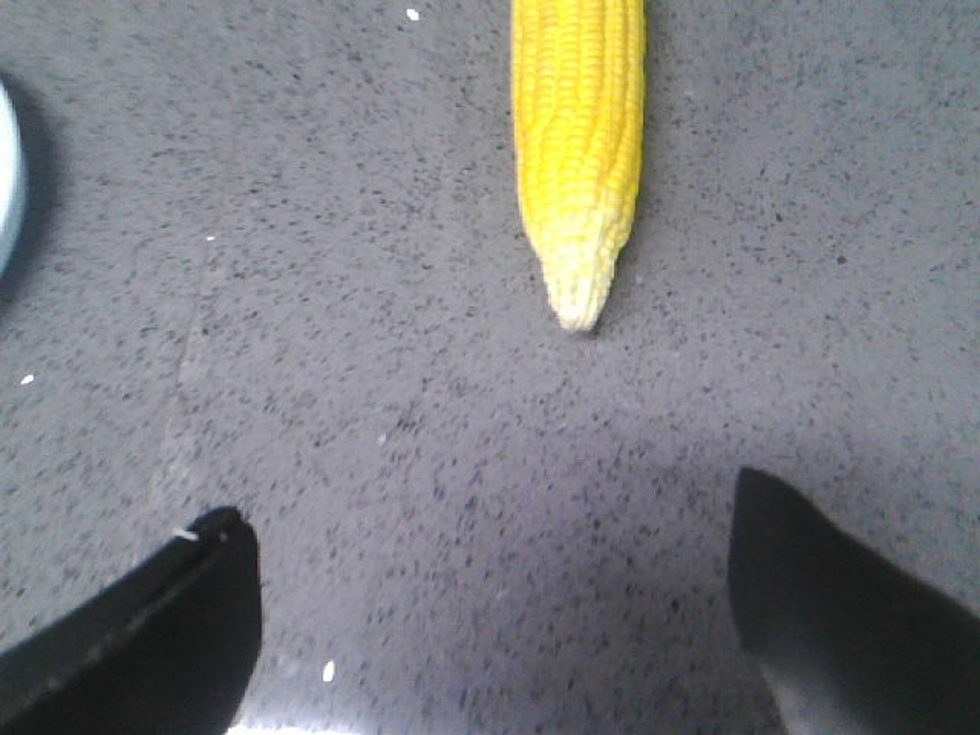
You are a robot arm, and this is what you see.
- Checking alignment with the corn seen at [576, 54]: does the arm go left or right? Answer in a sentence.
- In this image, the corn seen at [576, 54] sits on the gripper's right.
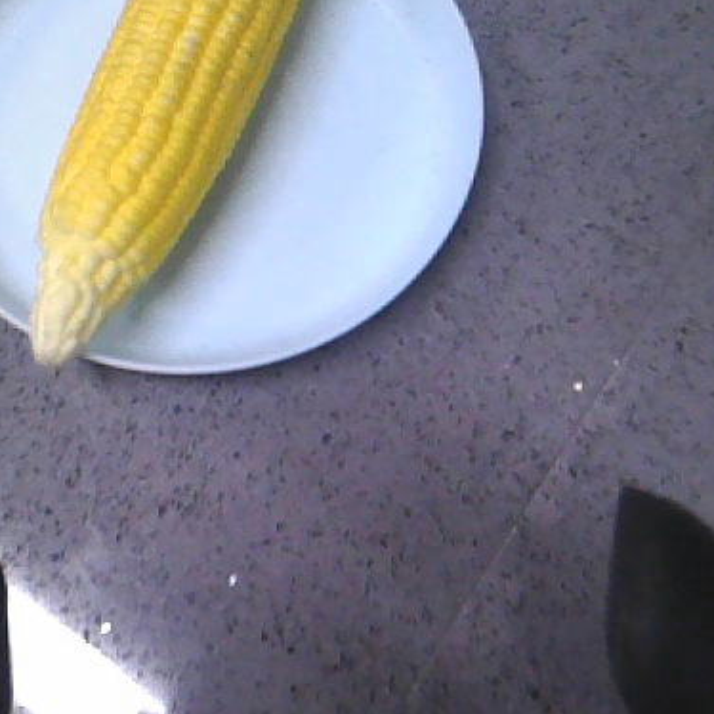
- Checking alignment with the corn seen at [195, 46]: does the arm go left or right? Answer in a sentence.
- In this image, the corn seen at [195, 46] sits on the gripper's left.
